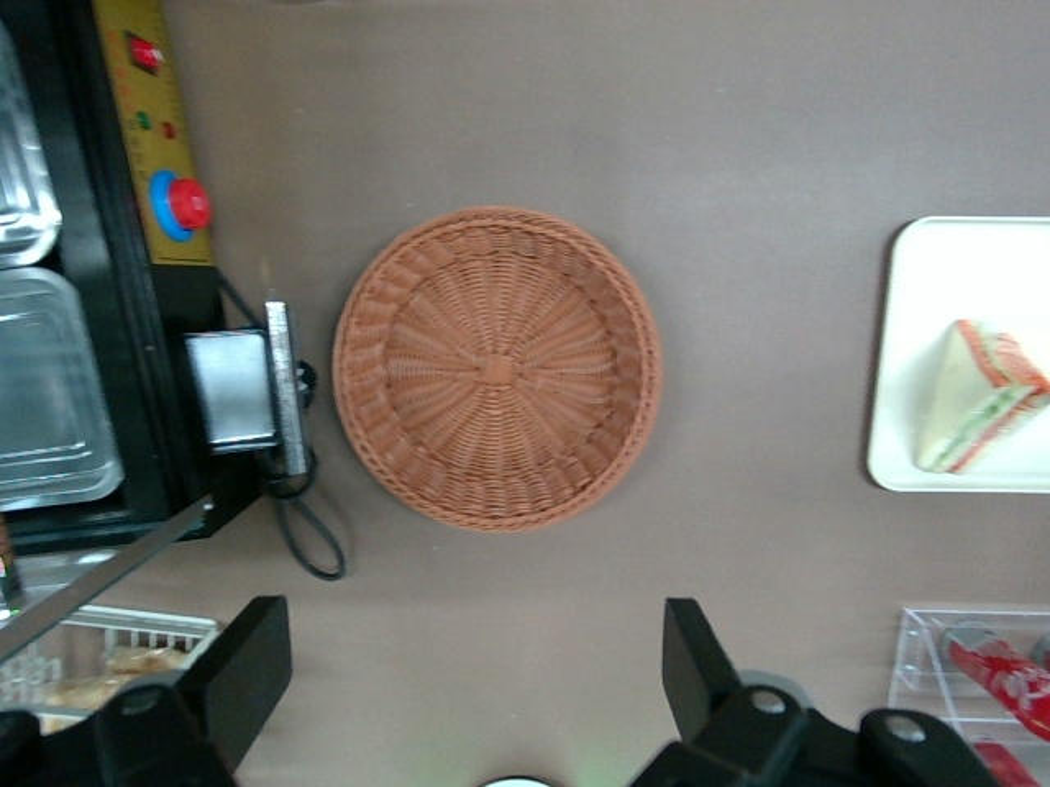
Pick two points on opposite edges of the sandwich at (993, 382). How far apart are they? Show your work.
Physical span ~ 12.7 cm
Opposite edges: (970, 465), (1007, 333)
Span in pixels = sqrt((1007 - 970)**2 + (465 - 333)**2) = 137 px
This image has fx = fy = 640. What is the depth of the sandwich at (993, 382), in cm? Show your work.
Distance = focal length * physical span / span in pixels = 640 * 12.7 / 137 = 59.3 cm
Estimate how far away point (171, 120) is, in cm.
54.4
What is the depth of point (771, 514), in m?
0.649
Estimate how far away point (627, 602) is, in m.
0.671
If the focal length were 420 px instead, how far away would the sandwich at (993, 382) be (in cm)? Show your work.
Distance = focal length * physical span / span in pixels = 420 * 12.7 / 137 = 38.9 cm
